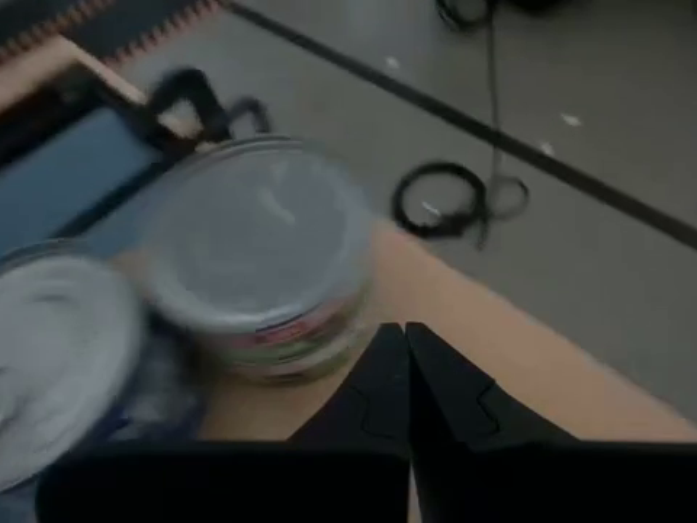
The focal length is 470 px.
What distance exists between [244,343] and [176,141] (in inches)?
16.40

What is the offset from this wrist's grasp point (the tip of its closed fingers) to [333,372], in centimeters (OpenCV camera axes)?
(-1.8, 2.9, 9.4)

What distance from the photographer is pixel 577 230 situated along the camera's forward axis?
1.30 m

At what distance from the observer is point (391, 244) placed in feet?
0.77

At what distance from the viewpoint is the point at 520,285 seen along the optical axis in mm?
1219

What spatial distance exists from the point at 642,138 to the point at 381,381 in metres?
1.70

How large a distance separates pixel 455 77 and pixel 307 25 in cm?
67.5

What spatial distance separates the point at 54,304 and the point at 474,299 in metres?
0.17

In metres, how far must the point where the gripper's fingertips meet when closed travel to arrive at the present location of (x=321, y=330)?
0.06

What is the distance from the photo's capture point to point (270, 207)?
174 millimetres

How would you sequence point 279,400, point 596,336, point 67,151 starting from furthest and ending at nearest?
point 596,336 > point 67,151 > point 279,400

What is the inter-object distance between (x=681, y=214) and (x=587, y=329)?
482 millimetres

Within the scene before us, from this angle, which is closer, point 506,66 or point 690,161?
point 690,161

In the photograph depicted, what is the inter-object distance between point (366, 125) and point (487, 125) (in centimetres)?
39.7

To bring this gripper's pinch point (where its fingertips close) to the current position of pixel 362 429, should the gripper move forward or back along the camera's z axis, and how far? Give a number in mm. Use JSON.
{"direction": "back", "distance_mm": 48}

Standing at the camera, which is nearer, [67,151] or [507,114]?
[67,151]

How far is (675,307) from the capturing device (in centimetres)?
115.6

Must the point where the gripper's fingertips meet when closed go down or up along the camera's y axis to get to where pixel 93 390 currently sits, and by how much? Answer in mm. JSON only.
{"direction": "down", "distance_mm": 21}

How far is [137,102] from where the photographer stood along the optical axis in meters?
0.54

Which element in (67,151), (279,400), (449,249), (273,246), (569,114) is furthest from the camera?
(569,114)

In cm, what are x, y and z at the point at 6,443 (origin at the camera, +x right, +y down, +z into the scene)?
(-10.2, 5.4, 13.9)

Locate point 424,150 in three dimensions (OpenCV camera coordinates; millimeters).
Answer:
(244, -354, 1504)

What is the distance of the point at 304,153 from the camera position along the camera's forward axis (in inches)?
7.38

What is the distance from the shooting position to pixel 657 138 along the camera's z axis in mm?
1448

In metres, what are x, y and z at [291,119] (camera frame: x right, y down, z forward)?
(-0.198, -0.489, 1.632)

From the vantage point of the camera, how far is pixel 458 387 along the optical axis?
75 mm

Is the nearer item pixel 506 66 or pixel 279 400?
pixel 279 400
